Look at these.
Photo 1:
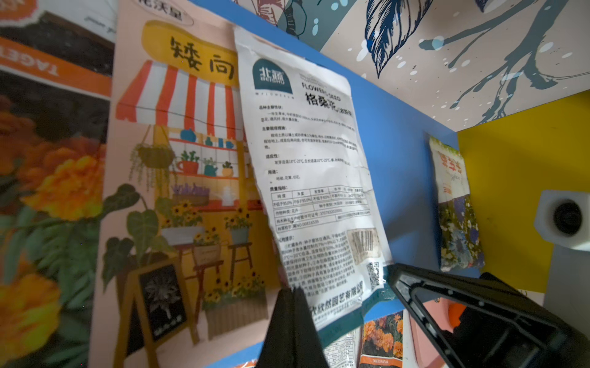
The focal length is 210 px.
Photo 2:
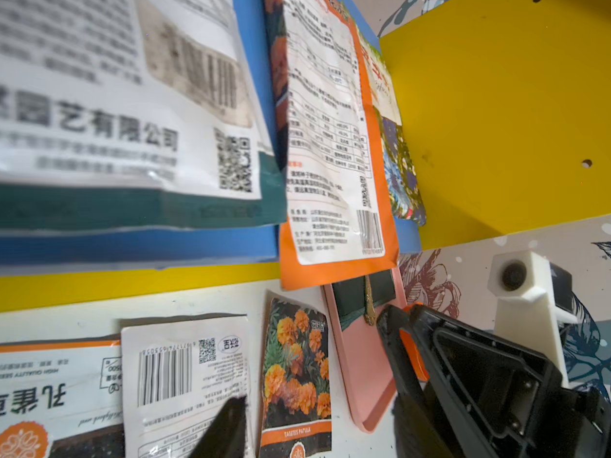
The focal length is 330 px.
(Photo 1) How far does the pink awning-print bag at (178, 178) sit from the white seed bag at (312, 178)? The distance from the white seed bag at (312, 178) to the pink awning-print bag at (178, 178) is 2.9 inches.
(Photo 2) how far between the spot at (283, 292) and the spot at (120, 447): In the real scene, the spot at (283, 292) and the spot at (120, 447) are separated by 7.0 inches, point to point.
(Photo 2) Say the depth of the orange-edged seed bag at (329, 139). Looking through the camera, the orange-edged seed bag at (329, 139) is about 6.2 inches away.
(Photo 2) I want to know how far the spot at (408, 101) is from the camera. The distance from the camera to the spot at (408, 101) comes out to 11.8 inches.
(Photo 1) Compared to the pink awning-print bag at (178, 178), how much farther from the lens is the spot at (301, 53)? The depth of the spot at (301, 53) minus the depth of the pink awning-print bag at (178, 178) comes out to 2.7 inches.
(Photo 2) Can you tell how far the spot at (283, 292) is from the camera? The camera depth at the spot at (283, 292) is 13.5 inches.
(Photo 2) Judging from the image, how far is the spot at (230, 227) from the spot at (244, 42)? Measured point to point, the spot at (230, 227) and the spot at (244, 42) are 2.8 inches apart.
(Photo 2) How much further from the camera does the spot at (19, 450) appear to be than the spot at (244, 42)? Subtracting the depth of the spot at (244, 42) from that of the spot at (19, 450) gives 1.4 inches.
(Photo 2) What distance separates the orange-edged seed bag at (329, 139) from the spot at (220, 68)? The Euclidean distance from the orange-edged seed bag at (329, 139) to the spot at (220, 68) measures 2.8 inches.
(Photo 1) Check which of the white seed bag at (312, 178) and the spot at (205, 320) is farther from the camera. Ranking the white seed bag at (312, 178) and the spot at (205, 320) by depth, the farther comes out as the white seed bag at (312, 178).
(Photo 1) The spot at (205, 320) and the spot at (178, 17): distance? As the crow flies, the spot at (205, 320) to the spot at (178, 17) is 5.6 inches.
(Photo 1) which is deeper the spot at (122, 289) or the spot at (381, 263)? Of the pair the spot at (122, 289) and the spot at (381, 263), the one farther out is the spot at (381, 263).
